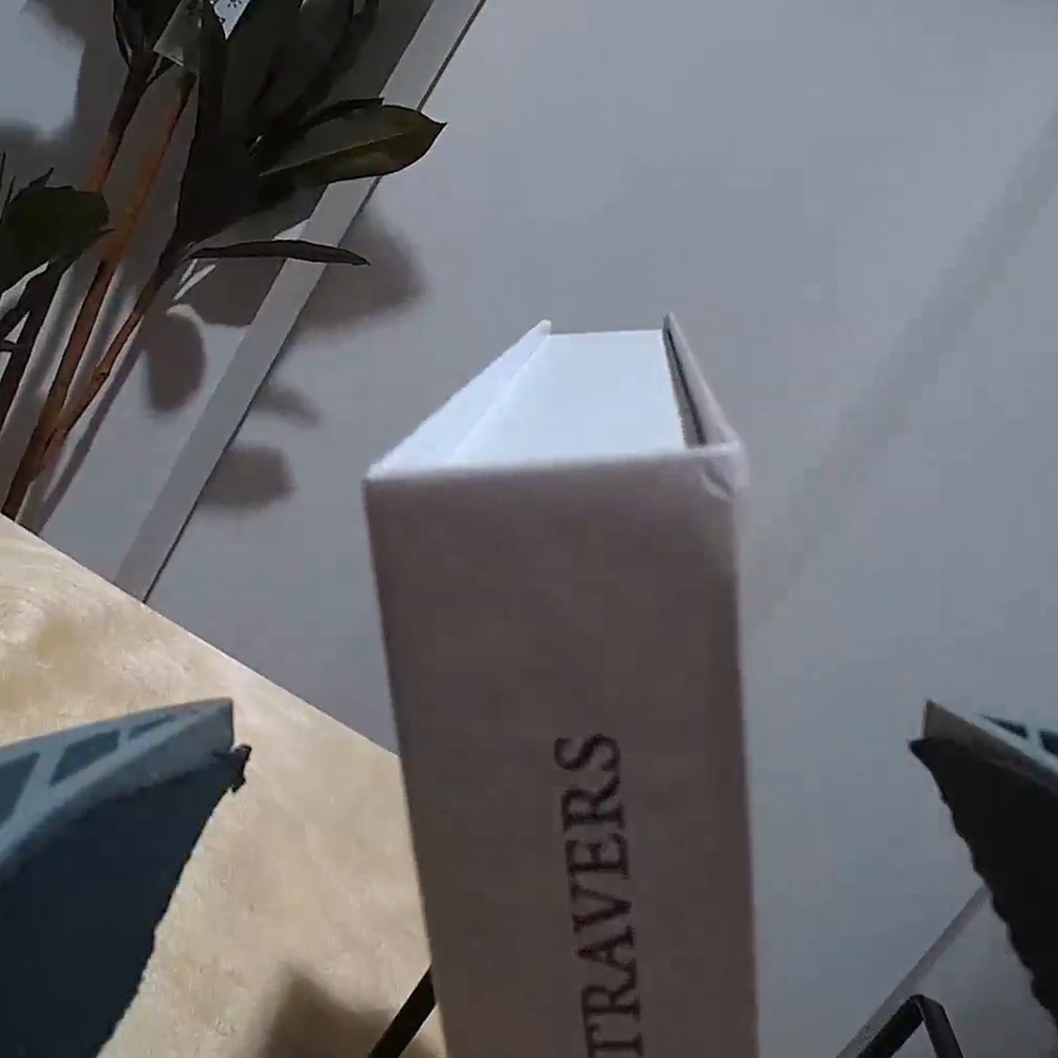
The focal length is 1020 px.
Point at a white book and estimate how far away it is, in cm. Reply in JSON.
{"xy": [559, 518], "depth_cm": 8.0}
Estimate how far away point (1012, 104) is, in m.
1.44
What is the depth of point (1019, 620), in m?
1.37
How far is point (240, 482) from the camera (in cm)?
158.7
